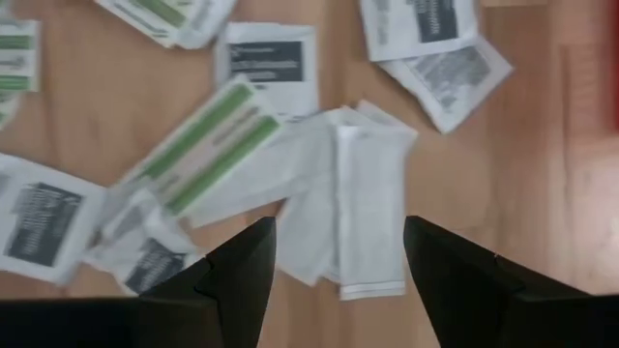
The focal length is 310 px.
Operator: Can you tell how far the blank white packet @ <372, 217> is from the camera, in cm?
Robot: 16.6 centimeters.
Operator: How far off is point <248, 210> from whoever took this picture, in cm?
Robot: 16.0 centimeters.
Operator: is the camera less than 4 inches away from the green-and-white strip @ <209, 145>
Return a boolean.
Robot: False
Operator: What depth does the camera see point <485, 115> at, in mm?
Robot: 169 millimeters.
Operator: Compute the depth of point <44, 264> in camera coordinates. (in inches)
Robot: 6.0 inches.
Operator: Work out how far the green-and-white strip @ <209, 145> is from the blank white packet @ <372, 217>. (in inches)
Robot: 3.6 inches.
